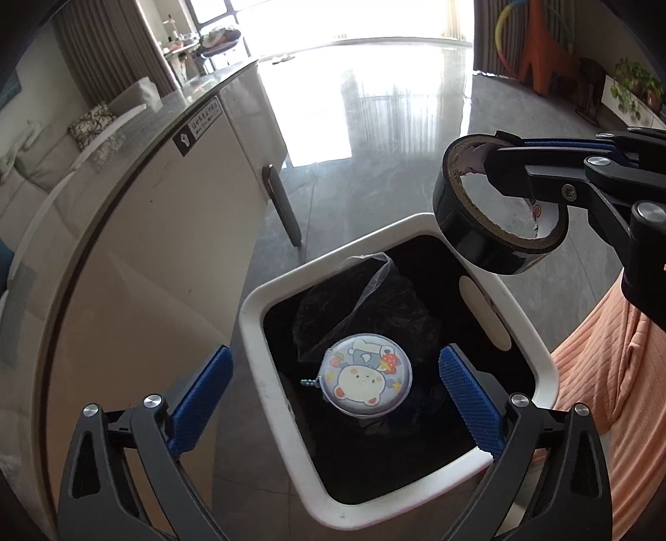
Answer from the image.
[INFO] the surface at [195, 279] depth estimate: 0.253m
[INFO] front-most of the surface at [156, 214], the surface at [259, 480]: the surface at [156, 214]
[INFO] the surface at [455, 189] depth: 0.067m
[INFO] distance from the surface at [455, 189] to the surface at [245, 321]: 0.179m
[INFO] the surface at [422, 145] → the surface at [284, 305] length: 0.789m
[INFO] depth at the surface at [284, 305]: 0.213m
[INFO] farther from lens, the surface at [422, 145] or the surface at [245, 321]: the surface at [422, 145]
